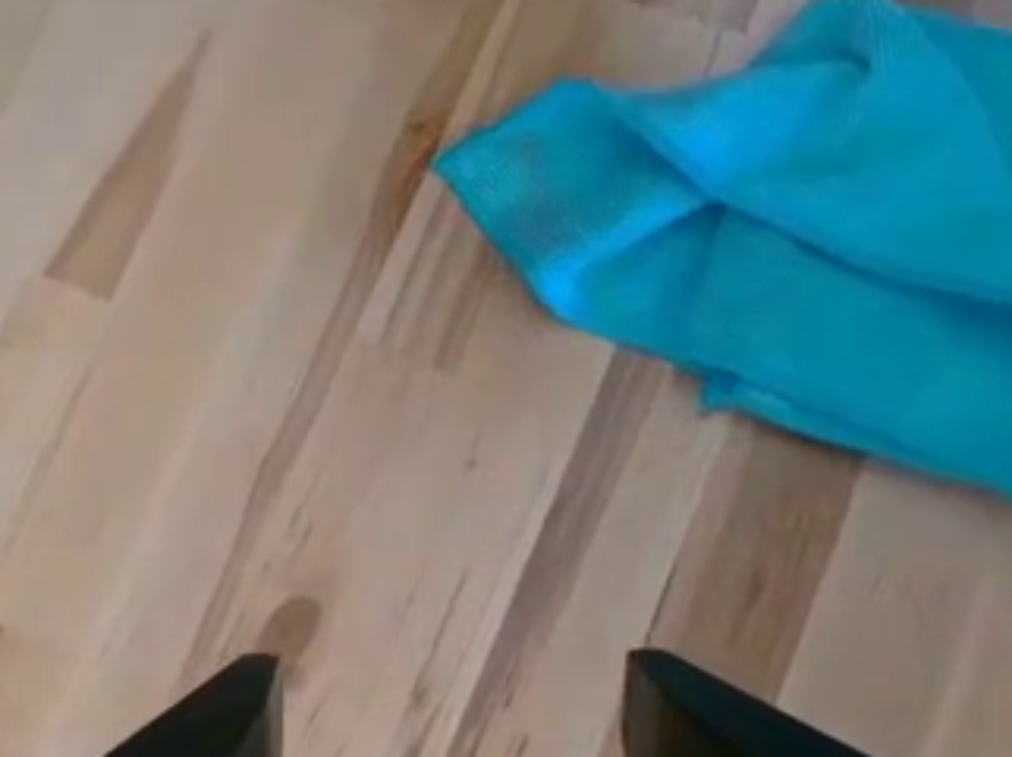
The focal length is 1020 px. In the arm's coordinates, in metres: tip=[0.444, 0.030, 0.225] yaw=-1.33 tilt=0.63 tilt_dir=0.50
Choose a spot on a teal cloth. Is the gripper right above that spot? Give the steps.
Teal cloth: pixel (891, 224)
Where the gripper would land: (530, 748)
Gap right in the image ≈ 0.117 m
Gap up in the image ≈ 0.159 m
Image right, in the arm's axes = (cos(yaw), sin(yaw)) = (cos(-1.33), sin(-1.33)) = (0.238, -0.971)
Image up, in the arm's axes = (-sin(yaw), cos(yaw)) = (0.971, 0.238)
Move = gap right × image right + gap up × image up = 0.117 × (0.238, -0.971) + 0.159 × (0.971, 0.238) = (0.182, -0.076) m
Target = tip + move = (0.444, 0.030) + (0.182, -0.076) = (0.626, -0.046) m
Length of the move = √(0.182² + (-0.076)²) = 0.197 m
Lined up (within 0.02 m)? 0.197 ≥ 0.02, so no
